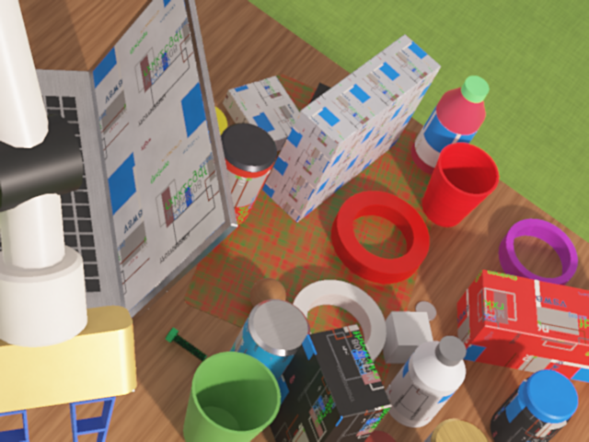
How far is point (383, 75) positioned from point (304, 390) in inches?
15.87

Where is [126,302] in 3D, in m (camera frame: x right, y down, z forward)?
(-0.180, 0.087, 1.611)

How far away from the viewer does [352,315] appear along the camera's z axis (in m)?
1.72

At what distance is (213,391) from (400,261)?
30.2 cm

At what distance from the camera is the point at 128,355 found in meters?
1.05

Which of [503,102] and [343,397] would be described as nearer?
[343,397]

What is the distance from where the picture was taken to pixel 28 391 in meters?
1.04

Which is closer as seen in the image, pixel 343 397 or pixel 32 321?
pixel 32 321

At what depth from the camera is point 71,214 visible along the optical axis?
166.4cm

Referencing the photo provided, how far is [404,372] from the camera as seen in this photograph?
1617 mm

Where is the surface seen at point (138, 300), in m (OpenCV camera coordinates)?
(-0.165, 0.084, 1.591)

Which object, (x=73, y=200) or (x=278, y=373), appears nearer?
(x=278, y=373)

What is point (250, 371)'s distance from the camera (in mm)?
1544

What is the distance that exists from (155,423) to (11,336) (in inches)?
22.48

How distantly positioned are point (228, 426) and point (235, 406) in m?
0.02

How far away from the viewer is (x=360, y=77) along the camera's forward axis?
1.70m

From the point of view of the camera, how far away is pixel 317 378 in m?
1.48
